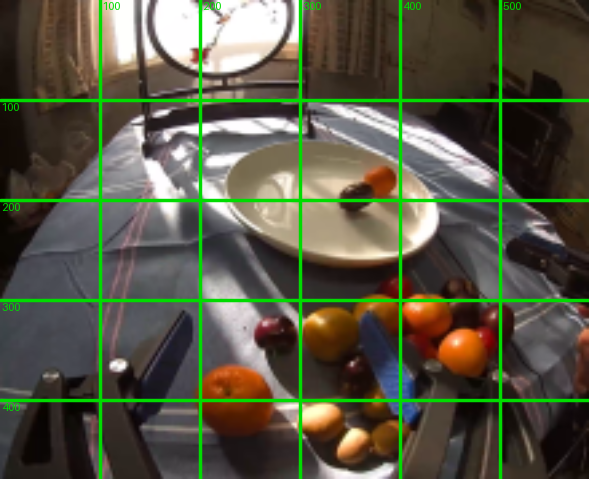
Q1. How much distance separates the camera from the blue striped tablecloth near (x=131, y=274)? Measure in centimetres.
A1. Somewhere near 21.1 centimetres.

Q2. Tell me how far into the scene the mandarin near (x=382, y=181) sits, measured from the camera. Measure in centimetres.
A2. Depth: 30.8 centimetres.

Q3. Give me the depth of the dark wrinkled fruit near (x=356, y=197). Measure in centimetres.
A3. Approximately 27.6 centimetres.

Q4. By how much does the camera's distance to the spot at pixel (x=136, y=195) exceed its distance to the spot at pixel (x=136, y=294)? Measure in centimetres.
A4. Around 11.0 centimetres deeper.

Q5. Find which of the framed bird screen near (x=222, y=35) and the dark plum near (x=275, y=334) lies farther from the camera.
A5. It would be the framed bird screen.

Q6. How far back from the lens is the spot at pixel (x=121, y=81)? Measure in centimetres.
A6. It's 84.4 centimetres away.

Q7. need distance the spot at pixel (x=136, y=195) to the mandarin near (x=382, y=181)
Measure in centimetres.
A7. Roughly 32.8 centimetres in a straight line.

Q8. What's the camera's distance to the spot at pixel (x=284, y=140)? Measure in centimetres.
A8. Estimated at 49.1 centimetres.

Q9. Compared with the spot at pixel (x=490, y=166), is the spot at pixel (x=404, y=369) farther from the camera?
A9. no

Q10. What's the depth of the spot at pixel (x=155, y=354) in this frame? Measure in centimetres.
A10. The spot at pixel (x=155, y=354) sits about 7.4 centimetres away.

